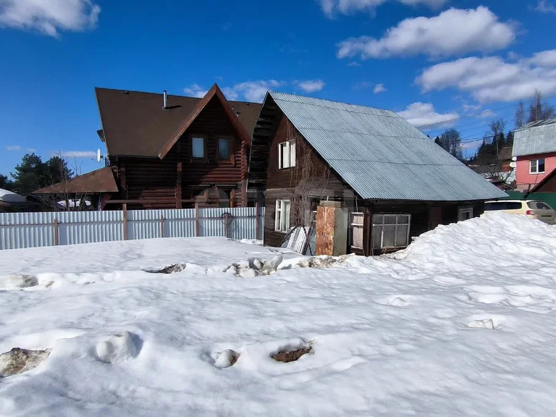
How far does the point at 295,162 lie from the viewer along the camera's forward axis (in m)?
15.5

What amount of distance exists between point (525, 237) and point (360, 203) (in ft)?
18.6

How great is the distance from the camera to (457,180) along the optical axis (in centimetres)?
1497

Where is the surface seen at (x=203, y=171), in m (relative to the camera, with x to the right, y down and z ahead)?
(-4.22, -2.10, 21.73)

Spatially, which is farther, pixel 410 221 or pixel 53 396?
pixel 410 221

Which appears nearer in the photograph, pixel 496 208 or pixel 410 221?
pixel 410 221

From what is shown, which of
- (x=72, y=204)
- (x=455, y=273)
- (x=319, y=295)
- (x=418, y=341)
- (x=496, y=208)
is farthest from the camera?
(x=72, y=204)

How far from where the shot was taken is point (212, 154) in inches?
861

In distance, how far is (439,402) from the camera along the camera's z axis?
3.57 meters

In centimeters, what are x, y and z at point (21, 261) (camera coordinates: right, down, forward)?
(-693, 144, 1039)

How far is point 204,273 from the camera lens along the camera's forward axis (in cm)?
898

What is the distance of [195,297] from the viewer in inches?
277

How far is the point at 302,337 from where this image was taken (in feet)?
16.7

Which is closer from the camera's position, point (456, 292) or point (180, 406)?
point (180, 406)

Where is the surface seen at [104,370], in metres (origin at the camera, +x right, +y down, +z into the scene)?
(-1.80, 1.68, 4.00)

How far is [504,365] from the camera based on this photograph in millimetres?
4448

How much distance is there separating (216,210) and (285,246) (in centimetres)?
467

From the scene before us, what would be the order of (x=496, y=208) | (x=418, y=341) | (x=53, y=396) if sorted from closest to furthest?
(x=53, y=396)
(x=418, y=341)
(x=496, y=208)

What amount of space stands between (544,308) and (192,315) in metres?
6.15

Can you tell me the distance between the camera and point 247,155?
2224cm

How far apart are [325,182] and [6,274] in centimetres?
947

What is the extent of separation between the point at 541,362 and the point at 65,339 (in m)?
5.58

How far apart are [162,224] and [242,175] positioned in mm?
6475
